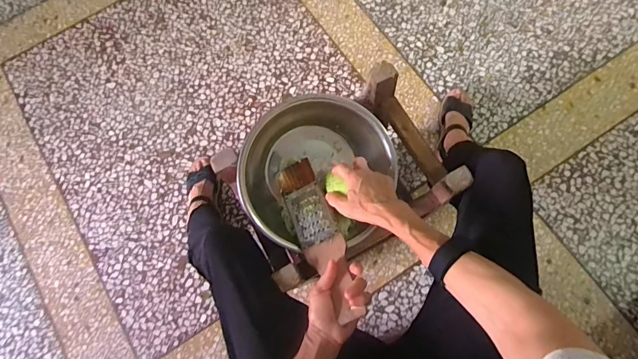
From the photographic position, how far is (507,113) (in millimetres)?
1074

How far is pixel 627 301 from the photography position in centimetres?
94.5

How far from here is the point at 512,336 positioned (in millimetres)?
375

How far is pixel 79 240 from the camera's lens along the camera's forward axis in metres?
1.031

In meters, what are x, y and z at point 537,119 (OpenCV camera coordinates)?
(0.612, -0.168, 1.067)

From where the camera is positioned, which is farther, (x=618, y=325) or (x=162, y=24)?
(x=162, y=24)

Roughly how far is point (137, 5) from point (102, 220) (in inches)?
27.42

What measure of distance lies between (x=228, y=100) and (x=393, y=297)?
2.336 ft

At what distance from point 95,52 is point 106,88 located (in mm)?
140

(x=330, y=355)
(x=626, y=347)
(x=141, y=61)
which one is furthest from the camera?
(x=141, y=61)

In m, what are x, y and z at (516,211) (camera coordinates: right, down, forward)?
(0.294, 0.047, 0.567)

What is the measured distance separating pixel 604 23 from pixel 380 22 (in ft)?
2.188

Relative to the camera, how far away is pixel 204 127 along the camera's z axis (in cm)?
110.2

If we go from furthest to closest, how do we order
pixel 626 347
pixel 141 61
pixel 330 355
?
pixel 141 61, pixel 626 347, pixel 330 355

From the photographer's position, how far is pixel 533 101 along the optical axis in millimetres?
1082

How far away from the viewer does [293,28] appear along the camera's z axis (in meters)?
1.179

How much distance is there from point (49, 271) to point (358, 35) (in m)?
1.088

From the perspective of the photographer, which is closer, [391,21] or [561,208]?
[561,208]

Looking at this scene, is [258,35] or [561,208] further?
[258,35]

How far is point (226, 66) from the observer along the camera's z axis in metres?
1.150

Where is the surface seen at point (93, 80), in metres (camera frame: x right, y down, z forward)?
(-0.687, -0.302, 1.163)

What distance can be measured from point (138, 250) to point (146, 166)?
0.776ft

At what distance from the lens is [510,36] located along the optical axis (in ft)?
3.725
